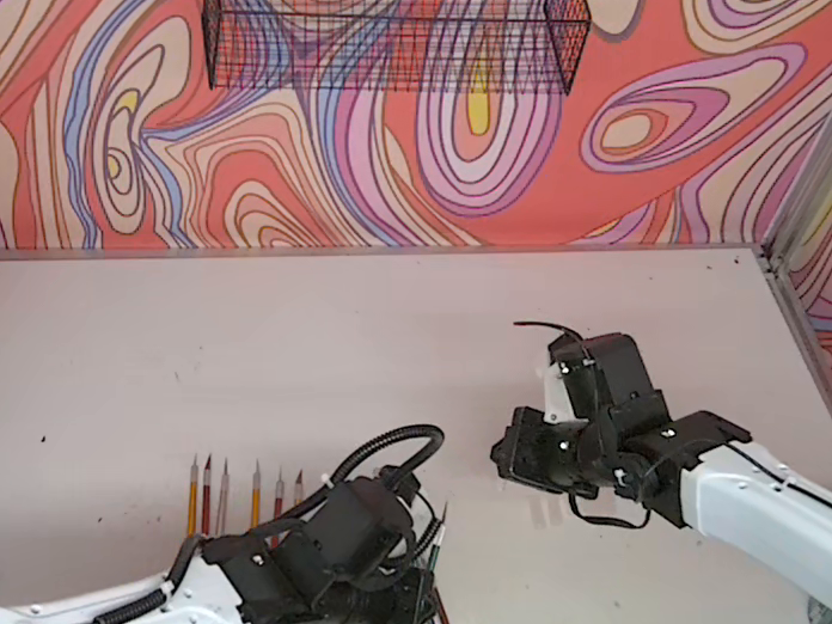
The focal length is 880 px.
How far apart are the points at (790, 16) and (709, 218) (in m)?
0.31
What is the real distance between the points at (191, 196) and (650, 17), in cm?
61.2
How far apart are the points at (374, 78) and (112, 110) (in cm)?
33.0
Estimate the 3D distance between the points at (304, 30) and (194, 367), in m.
0.43
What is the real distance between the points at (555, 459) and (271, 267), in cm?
59.6
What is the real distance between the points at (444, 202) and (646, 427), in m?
0.58
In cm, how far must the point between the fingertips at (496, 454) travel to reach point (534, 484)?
10.0
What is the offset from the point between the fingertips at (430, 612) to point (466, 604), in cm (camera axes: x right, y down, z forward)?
4.9, 2.1, 9.4
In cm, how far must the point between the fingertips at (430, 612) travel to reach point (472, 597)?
11.5
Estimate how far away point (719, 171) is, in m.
1.18
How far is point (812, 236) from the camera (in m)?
1.21
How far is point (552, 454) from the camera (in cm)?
77.1
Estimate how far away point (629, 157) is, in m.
1.16
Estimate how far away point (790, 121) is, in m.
1.12
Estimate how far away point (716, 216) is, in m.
1.24
